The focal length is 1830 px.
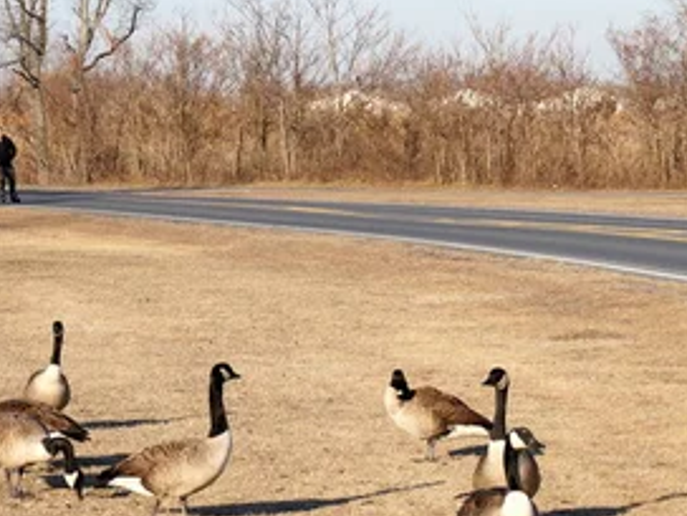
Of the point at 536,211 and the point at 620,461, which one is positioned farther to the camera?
the point at 536,211

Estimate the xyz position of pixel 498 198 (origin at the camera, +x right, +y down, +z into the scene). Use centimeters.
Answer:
(419, -161, 5005)

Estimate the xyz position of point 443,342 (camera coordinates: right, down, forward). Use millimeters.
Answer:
(982, 837, 18213)

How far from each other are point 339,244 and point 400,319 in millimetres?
12207

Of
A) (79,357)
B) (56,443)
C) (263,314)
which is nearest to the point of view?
(56,443)

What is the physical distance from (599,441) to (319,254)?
59.4 ft

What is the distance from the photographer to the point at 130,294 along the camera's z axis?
23.5 meters

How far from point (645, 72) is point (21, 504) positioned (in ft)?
162

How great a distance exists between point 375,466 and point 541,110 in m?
47.8

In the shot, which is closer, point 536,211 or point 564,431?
point 564,431

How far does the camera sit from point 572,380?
15.5 metres

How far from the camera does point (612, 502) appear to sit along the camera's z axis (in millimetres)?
10260

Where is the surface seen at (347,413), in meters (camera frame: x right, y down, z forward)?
(0.03, 1.16, 13.64)

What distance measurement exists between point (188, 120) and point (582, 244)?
130ft

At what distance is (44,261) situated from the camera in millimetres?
29653

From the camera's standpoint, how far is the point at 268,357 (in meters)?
17.1

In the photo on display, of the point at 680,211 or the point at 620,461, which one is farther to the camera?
the point at 680,211

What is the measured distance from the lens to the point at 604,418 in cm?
1339

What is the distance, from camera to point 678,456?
11.8 metres

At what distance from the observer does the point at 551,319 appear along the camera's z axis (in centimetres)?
2016

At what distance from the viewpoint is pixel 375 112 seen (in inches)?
2563

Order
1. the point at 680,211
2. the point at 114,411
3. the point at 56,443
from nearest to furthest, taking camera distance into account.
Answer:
1. the point at 56,443
2. the point at 114,411
3. the point at 680,211

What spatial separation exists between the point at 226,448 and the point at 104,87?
2546 inches
